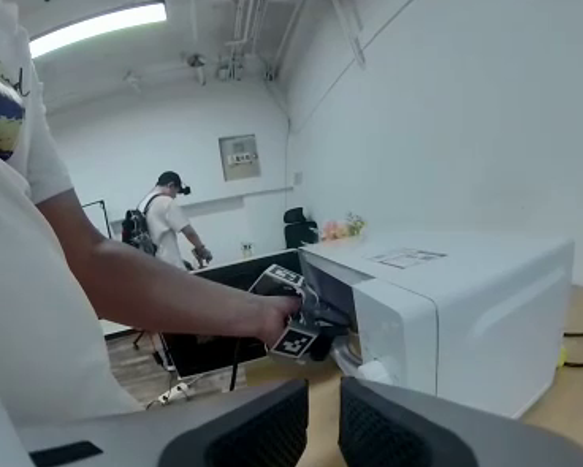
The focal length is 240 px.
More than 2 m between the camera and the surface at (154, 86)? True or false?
true
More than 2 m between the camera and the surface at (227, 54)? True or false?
true
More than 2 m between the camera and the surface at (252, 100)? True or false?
true
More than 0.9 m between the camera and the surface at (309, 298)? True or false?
false
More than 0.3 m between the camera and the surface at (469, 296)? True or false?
false
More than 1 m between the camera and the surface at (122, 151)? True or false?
true
